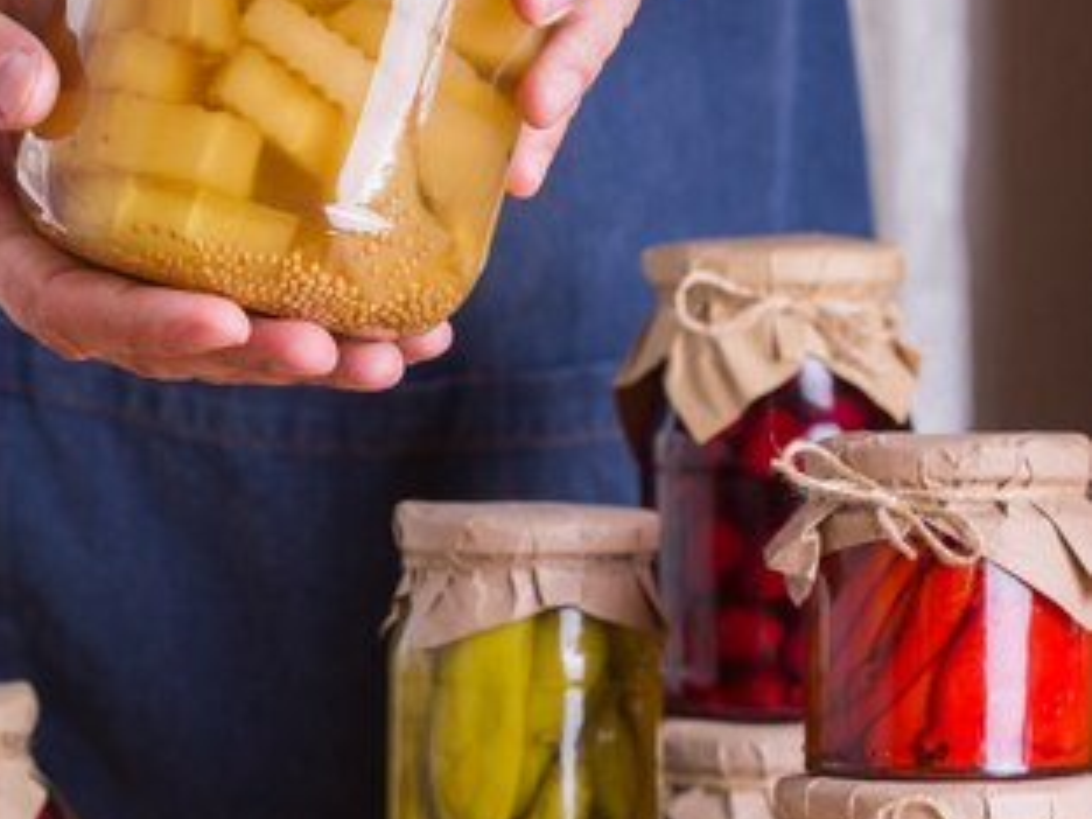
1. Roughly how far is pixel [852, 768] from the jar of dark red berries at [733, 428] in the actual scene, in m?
~0.18 m
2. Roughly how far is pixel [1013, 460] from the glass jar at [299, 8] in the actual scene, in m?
~0.24 m
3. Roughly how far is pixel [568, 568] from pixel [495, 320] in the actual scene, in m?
~0.30 m
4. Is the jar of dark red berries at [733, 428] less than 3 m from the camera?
Yes
